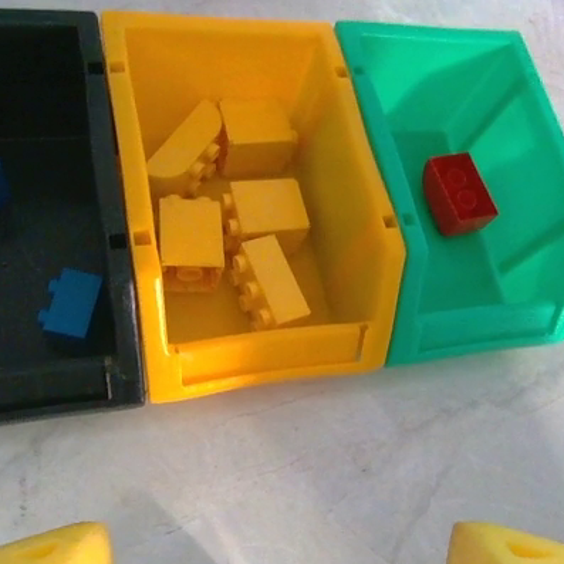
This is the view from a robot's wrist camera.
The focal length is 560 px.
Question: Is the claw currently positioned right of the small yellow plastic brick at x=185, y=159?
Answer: Yes.

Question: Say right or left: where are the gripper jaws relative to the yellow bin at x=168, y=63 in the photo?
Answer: Right.

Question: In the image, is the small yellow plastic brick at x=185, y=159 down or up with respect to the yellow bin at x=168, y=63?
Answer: Down.

